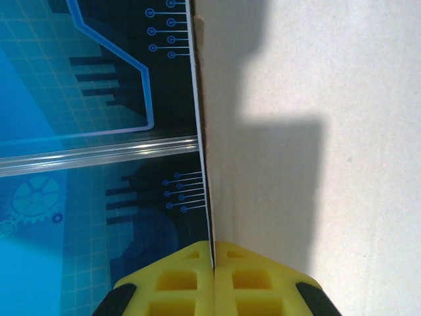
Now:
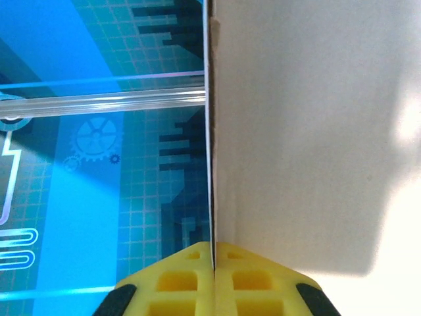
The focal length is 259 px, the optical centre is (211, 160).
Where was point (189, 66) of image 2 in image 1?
[133, 123]
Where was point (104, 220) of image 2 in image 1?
[44, 287]
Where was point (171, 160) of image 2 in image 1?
[118, 214]
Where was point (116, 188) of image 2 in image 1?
[58, 249]
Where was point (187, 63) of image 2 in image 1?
[131, 121]
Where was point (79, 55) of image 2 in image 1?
[20, 117]
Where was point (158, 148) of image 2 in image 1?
[105, 202]
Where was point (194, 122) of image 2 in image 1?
[139, 175]
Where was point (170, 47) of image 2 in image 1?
[113, 107]
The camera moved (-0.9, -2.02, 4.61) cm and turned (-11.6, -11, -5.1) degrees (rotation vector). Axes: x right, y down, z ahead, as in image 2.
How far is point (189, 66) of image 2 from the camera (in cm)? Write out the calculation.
Same point in image 1: (133, 123)
Lens distortion: small
Corrected for the turn = (133, 123) rotated by (11.6, 11, 5.1) degrees = (188, 65)
Shift in x = 188 - 189 = -1 px, too small to triangulate
Depth: about 66.2 cm
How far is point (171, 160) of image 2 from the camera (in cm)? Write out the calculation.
Same point in image 1: (118, 214)
Lens distortion: small
Corrected for the turn = (118, 214) rotated by (11.6, 11, 5.1) degrees = (171, 154)
Shift in y = 154 - 160 = -6 px, too small to triangulate
Depth: about 70.6 cm
